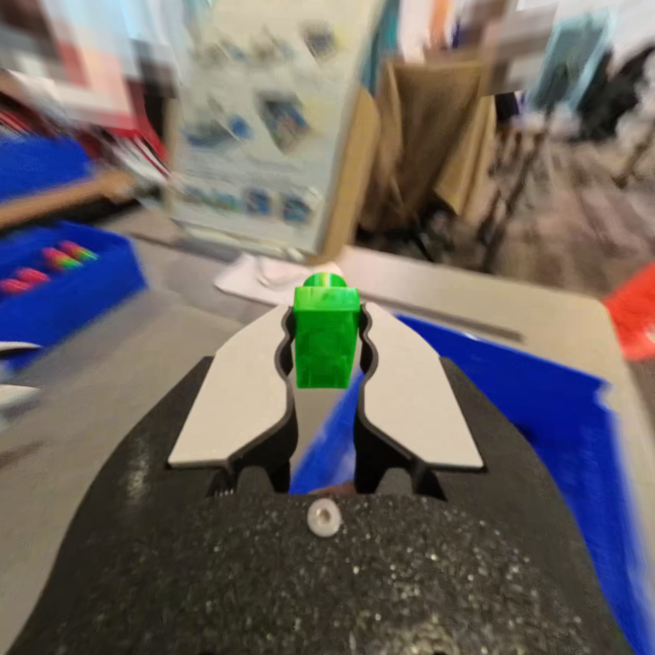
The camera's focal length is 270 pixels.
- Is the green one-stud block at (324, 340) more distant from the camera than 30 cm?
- no
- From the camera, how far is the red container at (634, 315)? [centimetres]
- 124.3 cm
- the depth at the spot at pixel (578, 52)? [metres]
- 1.061 m
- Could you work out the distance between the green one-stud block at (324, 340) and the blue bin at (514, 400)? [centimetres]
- 29.6 cm
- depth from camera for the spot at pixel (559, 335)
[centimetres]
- 44.5 cm
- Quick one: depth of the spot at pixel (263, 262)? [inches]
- 24.1 in
